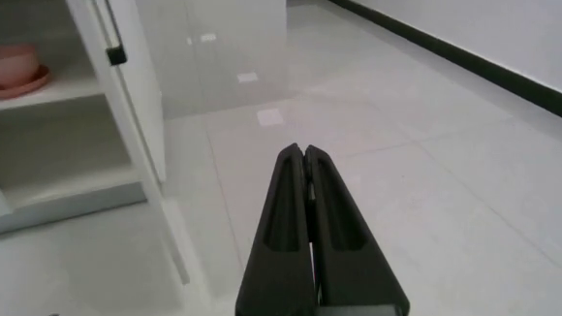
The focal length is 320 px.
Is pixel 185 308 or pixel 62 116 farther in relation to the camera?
pixel 62 116

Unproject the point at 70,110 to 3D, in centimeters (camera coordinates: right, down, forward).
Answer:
(-77.8, -17.3, 116.2)

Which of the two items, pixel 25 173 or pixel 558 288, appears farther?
pixel 25 173

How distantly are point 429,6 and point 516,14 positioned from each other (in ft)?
1.647

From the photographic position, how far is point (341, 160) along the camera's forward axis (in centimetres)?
111.9

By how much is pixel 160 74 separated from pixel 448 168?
1129 mm

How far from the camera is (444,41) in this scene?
1691 millimetres

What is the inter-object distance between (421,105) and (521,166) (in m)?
0.453

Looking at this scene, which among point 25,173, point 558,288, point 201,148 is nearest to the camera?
point 558,288

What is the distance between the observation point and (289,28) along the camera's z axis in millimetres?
2153

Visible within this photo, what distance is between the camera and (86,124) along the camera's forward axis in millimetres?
1107

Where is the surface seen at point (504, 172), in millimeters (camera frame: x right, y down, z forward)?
(740, 47, 1042)

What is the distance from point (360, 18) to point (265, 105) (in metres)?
1.302

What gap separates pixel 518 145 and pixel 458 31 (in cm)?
73.9

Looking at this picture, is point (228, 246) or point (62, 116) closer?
point (228, 246)

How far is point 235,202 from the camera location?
0.992 metres

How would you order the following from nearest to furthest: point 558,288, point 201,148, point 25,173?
point 558,288, point 25,173, point 201,148

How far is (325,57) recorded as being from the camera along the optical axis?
70.29 inches

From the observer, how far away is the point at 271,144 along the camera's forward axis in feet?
3.934

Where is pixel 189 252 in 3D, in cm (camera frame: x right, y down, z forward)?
(-25.1, 25.9, 85.7)

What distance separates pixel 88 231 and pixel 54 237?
3.74 inches

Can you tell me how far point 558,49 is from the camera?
119.6 cm

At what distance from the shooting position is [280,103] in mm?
1429
